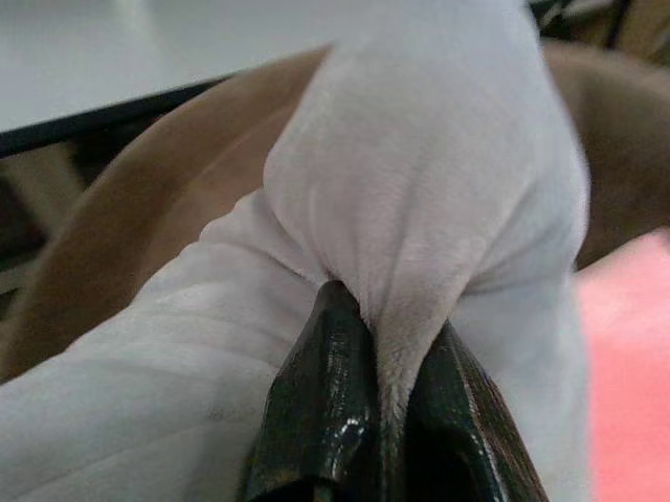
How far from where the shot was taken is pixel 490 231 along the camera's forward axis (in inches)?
3.03

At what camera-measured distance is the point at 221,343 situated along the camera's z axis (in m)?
0.102

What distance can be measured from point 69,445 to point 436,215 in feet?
0.248

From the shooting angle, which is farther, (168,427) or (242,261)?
(242,261)

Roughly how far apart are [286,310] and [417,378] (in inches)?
2.07

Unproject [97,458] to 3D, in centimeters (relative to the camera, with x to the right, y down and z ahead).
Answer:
(-4.2, 3.6, 7.3)

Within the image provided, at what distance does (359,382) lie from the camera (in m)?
0.062

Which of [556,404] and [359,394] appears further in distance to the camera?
[556,404]

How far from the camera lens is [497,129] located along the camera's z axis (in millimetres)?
81

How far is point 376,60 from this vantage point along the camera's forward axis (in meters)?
0.094

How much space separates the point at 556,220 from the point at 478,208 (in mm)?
24

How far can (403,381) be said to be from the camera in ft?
0.209

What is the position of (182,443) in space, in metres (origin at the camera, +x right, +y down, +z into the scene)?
(-0.028, 0.035, 0.077)

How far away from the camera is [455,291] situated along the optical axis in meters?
0.069

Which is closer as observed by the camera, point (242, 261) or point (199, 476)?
point (199, 476)

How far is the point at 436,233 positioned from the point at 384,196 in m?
0.013

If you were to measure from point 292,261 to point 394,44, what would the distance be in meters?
0.057

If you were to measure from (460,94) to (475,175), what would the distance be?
17 millimetres

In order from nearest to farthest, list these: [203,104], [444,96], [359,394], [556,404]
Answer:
[359,394] → [444,96] → [556,404] → [203,104]

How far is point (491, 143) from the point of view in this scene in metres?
0.080

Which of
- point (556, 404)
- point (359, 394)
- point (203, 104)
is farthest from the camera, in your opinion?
point (203, 104)

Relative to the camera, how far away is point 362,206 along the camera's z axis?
8.3 centimetres

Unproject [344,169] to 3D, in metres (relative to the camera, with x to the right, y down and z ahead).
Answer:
(0.001, -0.017, 0.090)
